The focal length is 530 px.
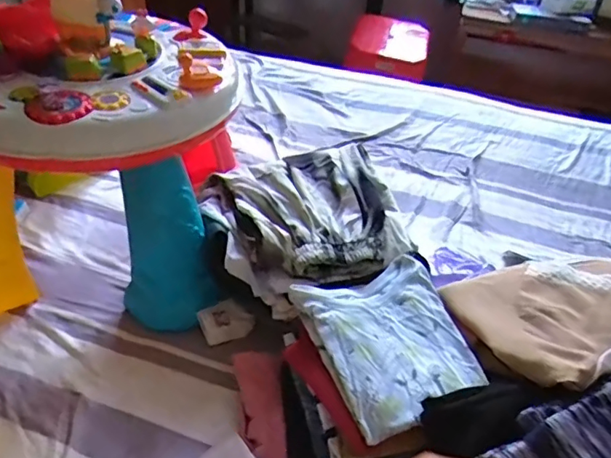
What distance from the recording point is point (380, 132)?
1.257m

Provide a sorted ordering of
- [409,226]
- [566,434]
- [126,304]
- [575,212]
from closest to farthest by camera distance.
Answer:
1. [566,434]
2. [126,304]
3. [409,226]
4. [575,212]

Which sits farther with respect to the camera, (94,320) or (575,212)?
(575,212)

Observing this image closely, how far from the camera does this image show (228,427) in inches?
24.58

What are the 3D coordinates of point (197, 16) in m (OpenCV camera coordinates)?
(-0.159, -0.314, 0.783)

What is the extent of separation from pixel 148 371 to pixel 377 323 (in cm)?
30.3

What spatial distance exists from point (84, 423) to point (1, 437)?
0.293 feet

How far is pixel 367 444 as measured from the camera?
1.821 ft

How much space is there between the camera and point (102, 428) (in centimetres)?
61.7

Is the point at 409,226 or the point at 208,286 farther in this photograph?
the point at 409,226

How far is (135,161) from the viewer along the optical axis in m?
0.652

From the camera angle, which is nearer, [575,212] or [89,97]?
[89,97]

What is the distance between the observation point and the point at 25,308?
758 millimetres

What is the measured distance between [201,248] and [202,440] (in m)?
0.248

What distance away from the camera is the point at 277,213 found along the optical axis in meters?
0.749

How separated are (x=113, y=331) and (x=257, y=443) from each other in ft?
0.866

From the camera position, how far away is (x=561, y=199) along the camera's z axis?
1156 mm

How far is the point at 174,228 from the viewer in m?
0.715

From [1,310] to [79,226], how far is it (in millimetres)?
202

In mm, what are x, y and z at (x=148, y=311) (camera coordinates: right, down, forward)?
(-222, 116, 748)

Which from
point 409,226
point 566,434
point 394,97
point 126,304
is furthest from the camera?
point 394,97

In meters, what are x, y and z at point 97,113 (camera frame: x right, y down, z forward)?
(-0.233, -0.130, 0.595)

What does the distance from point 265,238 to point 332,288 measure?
0.107 m
